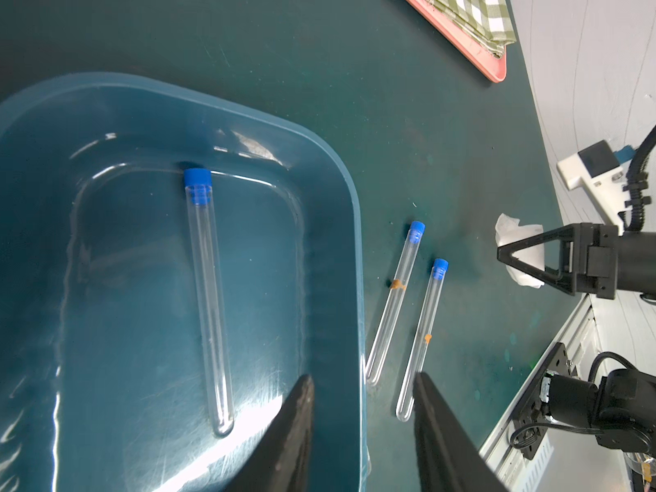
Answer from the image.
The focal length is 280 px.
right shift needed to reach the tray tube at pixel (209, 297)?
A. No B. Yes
A. No

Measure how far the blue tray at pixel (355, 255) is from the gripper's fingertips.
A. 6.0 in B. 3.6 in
B. 3.6 in

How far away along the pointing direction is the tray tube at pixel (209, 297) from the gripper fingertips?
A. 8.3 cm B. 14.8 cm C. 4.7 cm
A. 8.3 cm

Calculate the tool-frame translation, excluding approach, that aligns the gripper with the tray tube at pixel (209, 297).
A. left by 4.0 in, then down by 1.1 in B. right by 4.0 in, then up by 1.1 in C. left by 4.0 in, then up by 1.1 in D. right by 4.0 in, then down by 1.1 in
A. left by 4.0 in, then down by 1.1 in

